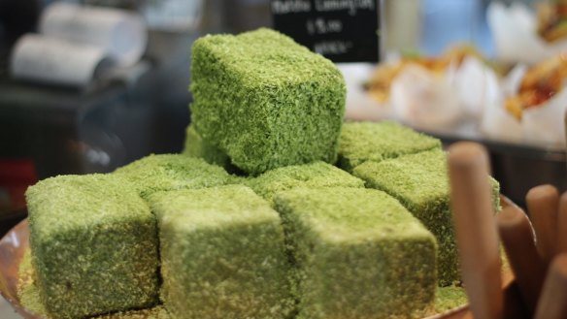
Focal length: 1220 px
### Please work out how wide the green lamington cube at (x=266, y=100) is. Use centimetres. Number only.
6.0

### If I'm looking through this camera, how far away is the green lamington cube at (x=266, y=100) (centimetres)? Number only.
51.7

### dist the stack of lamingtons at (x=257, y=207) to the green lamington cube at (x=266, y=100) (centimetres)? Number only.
5.8

